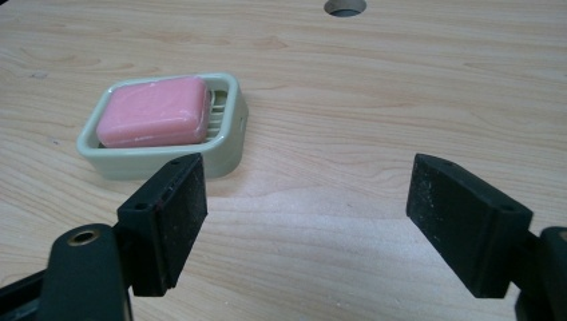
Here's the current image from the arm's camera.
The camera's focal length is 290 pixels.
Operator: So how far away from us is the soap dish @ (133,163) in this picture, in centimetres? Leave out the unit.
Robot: 21.4
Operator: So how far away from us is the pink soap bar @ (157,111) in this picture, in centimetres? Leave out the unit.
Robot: 20.8
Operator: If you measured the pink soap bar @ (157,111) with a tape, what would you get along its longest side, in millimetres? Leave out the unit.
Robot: 78
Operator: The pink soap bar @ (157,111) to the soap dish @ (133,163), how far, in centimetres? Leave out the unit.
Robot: 4.3
